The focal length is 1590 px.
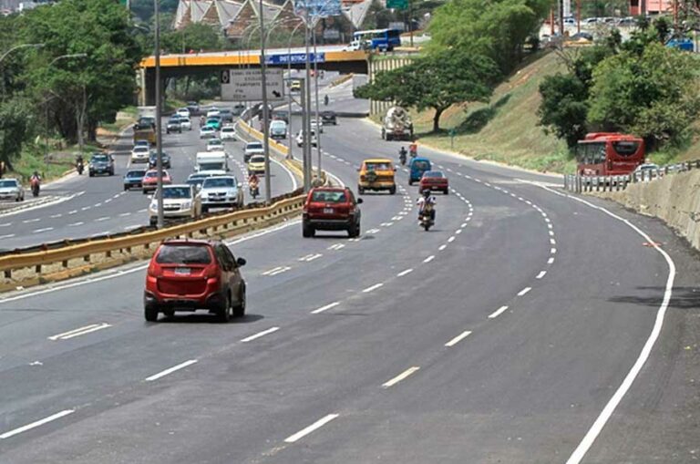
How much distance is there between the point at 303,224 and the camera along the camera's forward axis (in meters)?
53.4

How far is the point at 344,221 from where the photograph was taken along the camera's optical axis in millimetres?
52969

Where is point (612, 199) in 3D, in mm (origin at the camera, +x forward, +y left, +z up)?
(77812, -12851, 1604)

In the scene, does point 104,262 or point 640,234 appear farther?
point 640,234

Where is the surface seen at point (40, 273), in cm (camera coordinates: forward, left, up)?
(3609, 701, -93)

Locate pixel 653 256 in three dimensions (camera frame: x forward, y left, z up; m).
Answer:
(44.00, -8.40, -0.68)

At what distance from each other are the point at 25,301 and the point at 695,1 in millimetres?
14812

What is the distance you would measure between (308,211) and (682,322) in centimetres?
2572

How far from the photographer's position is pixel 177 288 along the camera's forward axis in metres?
27.6

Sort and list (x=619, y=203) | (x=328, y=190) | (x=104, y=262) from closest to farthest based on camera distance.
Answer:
(x=104, y=262) → (x=328, y=190) → (x=619, y=203)

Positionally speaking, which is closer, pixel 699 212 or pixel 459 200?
pixel 699 212

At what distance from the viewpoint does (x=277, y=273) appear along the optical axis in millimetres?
39688

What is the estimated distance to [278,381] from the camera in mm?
20562

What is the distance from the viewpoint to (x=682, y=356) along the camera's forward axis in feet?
76.7

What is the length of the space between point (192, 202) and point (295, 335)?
117 feet

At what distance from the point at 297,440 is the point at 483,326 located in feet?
40.4

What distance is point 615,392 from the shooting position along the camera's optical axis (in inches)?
772

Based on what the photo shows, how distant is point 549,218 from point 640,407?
4584cm

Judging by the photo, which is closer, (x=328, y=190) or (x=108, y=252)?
(x=108, y=252)

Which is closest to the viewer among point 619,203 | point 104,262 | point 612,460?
point 612,460

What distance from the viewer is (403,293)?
3438cm

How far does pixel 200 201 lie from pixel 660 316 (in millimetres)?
37740

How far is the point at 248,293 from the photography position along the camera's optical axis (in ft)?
113
